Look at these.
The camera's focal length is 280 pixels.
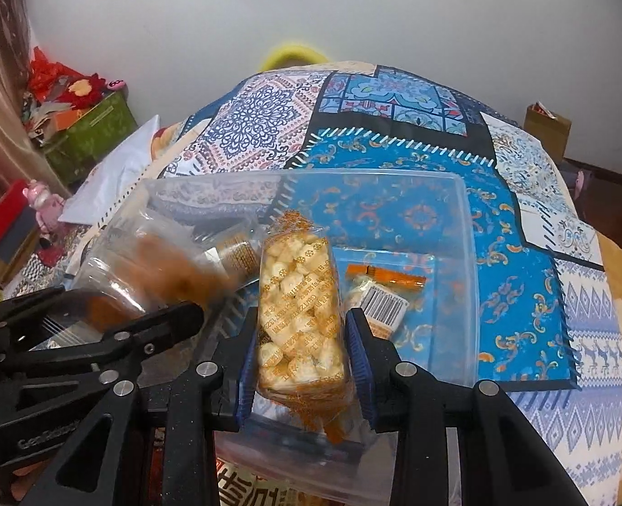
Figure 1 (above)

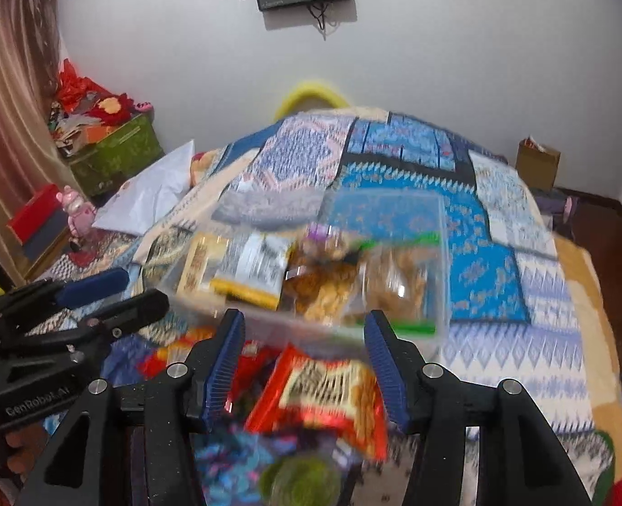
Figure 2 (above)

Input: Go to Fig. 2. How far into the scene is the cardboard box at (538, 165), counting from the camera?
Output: 85.6 centimeters
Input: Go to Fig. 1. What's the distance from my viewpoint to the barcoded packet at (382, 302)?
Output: 15.5 centimeters
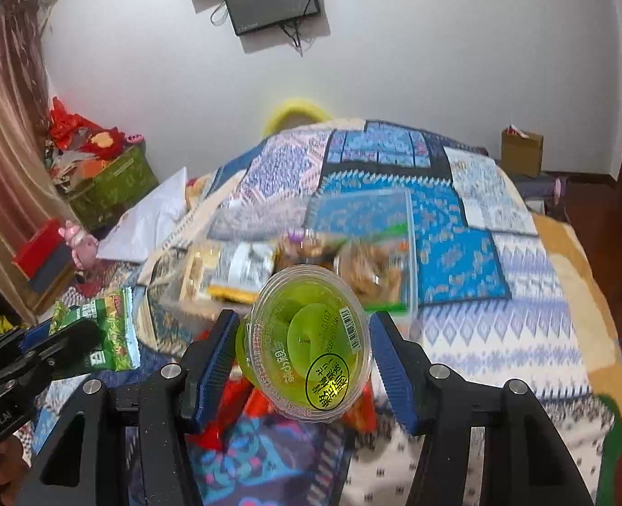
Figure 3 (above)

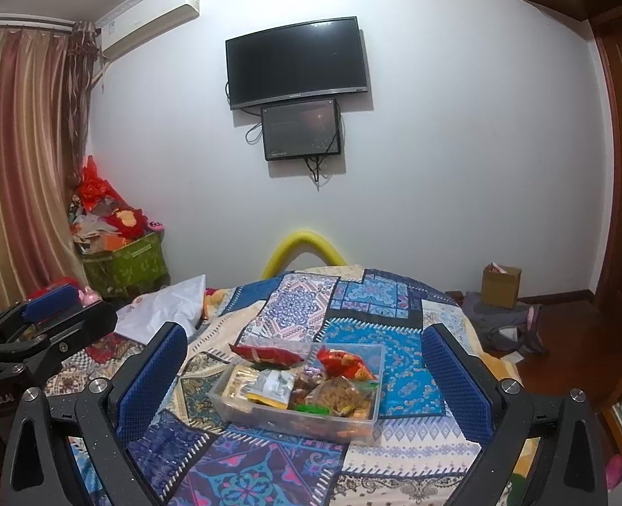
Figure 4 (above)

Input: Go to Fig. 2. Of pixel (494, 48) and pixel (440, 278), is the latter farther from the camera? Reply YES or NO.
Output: NO
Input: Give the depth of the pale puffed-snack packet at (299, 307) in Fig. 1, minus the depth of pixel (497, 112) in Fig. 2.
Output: -90.0 centimeters
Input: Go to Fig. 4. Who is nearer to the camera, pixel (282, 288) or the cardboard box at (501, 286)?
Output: pixel (282, 288)
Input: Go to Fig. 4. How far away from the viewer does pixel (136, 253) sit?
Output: 148.0 centimeters
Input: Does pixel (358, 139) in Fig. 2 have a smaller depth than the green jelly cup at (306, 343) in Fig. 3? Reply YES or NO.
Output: NO
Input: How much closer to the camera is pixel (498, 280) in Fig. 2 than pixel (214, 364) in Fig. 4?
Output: 28.8 centimeters
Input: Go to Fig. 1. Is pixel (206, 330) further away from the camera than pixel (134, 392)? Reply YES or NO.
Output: YES
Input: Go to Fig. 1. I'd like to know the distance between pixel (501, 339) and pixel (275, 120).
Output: 33.8 centimeters
